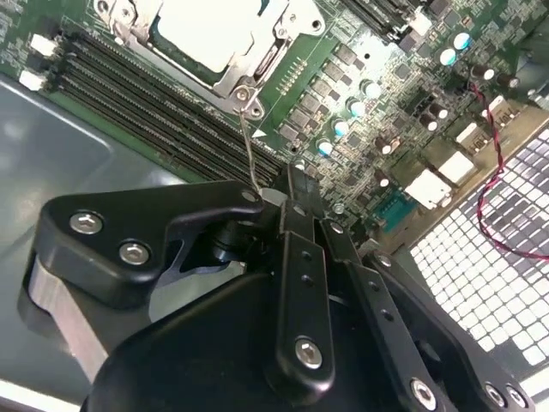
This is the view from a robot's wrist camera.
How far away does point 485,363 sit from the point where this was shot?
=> Approximately 8.5 cm.
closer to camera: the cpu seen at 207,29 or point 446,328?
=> Should be point 446,328.
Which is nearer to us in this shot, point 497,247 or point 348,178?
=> I'd say point 497,247.
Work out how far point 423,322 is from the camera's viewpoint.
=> About 9.7 cm from the camera.
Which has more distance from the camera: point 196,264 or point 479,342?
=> Looks like point 479,342.
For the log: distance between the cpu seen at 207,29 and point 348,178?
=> Around 12.1 cm, point to point.
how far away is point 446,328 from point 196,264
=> I'd say 7.5 cm.
